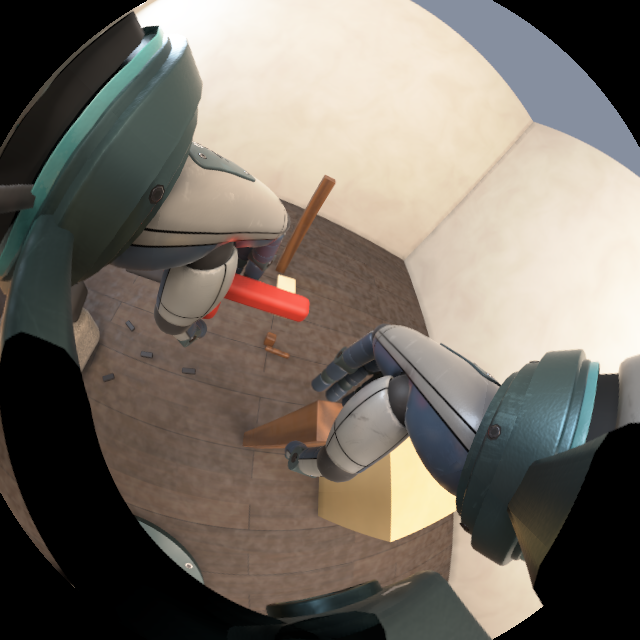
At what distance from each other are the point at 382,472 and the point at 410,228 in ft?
7.58

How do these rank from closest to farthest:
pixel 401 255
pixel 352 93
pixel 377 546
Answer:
pixel 377 546 < pixel 352 93 < pixel 401 255

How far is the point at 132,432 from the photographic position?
53.9 centimetres

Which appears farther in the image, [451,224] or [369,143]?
[451,224]

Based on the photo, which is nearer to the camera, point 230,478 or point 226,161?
point 226,161

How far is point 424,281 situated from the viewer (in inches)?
81.70

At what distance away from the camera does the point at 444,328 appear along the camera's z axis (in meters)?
1.69

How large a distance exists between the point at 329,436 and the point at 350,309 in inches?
56.05

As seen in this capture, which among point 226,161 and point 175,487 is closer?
point 226,161

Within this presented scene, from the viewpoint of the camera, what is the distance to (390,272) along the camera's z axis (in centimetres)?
210.9

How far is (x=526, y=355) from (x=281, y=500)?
159.6 centimetres

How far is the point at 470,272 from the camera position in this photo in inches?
61.05

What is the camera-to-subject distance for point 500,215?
1.29 metres

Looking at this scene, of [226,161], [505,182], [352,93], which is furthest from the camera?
[505,182]

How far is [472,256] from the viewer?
5.096ft

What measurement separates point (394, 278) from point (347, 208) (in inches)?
33.53

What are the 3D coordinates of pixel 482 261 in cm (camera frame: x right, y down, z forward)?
(136.8, -49.3, 144.5)

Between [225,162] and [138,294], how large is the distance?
3.811 feet

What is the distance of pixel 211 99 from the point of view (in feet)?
3.32

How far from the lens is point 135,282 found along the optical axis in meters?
0.84

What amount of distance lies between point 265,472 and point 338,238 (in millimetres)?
1915

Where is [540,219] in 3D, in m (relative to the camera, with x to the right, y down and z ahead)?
(1.667, -0.760, 0.918)

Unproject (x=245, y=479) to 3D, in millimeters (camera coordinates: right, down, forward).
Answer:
(-293, 628, 668)
